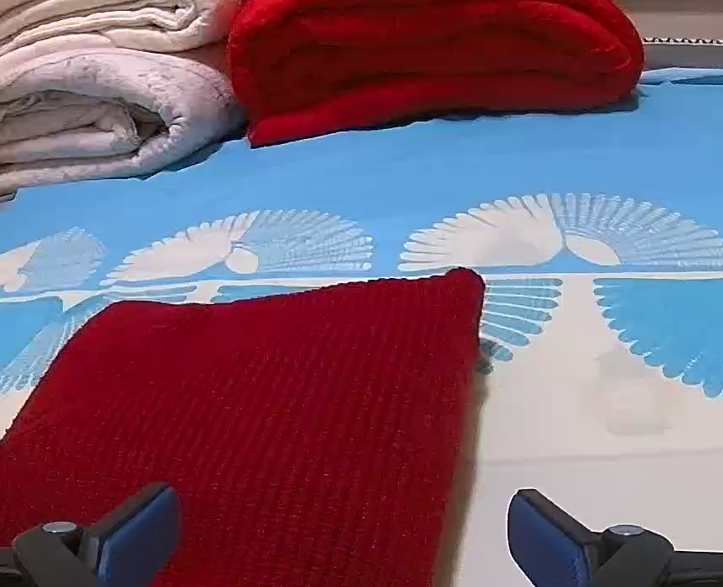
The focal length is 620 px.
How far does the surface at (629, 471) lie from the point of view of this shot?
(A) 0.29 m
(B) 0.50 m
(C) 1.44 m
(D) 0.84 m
A
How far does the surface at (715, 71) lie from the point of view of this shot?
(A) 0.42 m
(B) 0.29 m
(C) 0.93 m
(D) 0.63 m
C
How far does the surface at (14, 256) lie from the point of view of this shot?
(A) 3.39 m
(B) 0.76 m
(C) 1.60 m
B
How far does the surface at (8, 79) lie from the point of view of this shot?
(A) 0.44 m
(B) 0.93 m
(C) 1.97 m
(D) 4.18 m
B
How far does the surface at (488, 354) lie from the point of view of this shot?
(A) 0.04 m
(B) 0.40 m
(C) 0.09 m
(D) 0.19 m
B
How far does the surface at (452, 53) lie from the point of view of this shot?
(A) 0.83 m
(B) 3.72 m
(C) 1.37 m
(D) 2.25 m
A
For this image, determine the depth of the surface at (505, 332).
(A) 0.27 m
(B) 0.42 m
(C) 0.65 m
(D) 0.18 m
B
